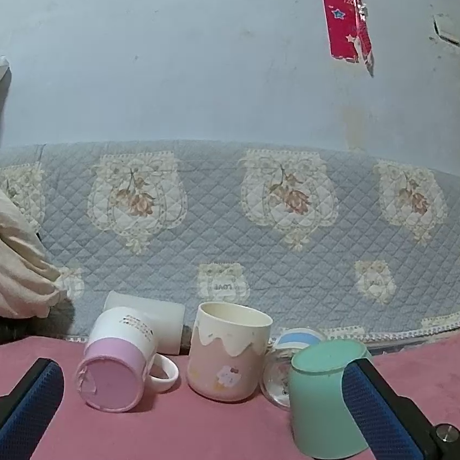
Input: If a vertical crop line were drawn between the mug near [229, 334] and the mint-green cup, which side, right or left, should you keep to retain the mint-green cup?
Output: Right
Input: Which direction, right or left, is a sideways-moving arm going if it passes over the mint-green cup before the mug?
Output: Left
